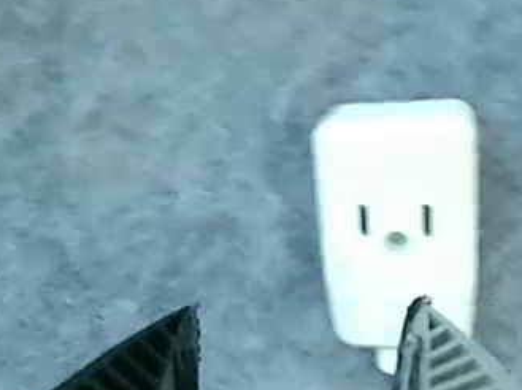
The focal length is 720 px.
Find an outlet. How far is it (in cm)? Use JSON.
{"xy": [395, 165], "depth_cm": 13.7}
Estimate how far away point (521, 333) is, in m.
0.158
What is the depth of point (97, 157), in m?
0.176
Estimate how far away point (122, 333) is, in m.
0.190
